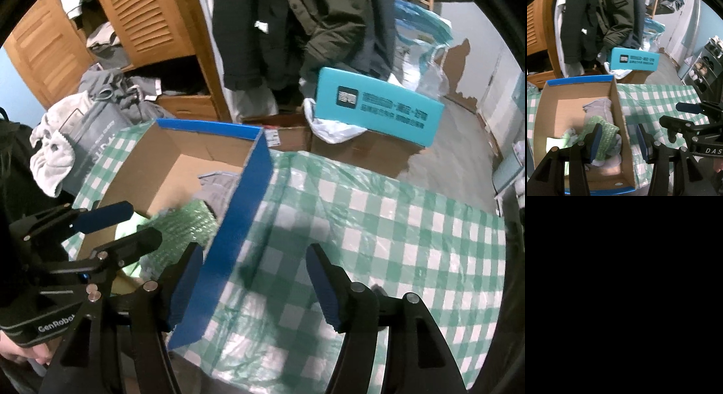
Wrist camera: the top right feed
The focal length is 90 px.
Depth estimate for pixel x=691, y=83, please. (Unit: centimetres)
110.2 cm.
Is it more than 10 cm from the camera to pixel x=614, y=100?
Yes.
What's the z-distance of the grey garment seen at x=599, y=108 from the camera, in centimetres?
25.9 cm.
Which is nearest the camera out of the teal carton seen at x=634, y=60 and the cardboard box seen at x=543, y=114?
The cardboard box.
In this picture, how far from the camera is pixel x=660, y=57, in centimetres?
155.7 cm.
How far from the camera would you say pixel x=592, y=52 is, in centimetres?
48.4 cm.
